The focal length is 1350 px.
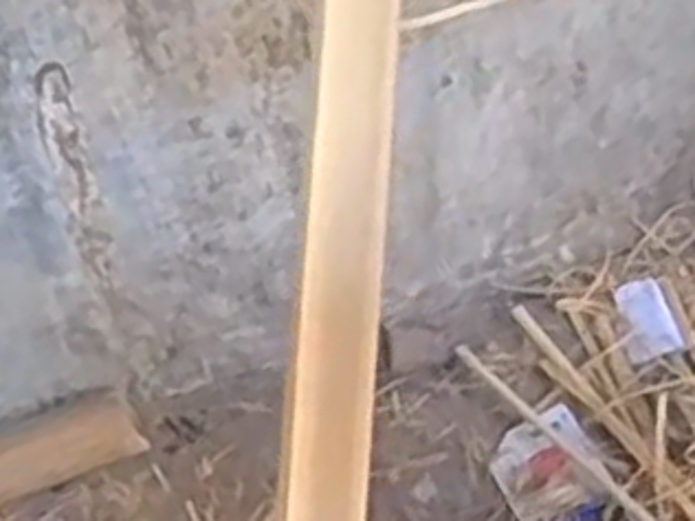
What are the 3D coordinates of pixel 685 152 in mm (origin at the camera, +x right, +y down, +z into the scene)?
(321, -102, 1272)

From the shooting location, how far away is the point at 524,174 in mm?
1219

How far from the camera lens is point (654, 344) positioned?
124.8 cm

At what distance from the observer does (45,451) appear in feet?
3.943

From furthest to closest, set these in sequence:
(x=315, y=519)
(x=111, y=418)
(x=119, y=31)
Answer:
(x=111, y=418), (x=119, y=31), (x=315, y=519)

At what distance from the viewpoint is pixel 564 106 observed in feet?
3.829

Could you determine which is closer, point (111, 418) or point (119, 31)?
point (119, 31)

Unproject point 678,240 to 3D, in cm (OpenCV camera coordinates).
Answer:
(33.1, -2.0, 133.4)

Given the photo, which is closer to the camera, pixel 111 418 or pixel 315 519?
pixel 315 519

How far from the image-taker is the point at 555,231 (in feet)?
4.221

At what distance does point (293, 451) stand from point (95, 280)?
0.787 metres

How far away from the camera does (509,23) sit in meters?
1.071

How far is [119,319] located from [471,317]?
33.9 cm

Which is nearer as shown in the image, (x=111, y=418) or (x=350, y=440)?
(x=350, y=440)

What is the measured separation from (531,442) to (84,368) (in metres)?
0.398

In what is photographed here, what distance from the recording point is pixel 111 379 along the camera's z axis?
122.0cm

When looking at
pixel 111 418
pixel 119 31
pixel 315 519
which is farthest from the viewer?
pixel 111 418

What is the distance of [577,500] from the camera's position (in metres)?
1.141

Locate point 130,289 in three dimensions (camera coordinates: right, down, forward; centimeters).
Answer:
(-18.2, 2.5, 115.0)

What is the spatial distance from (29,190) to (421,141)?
1.051 ft

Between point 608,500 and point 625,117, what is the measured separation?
13.44 inches

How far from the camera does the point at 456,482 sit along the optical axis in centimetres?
118.1

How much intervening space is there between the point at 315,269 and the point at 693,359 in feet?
3.004
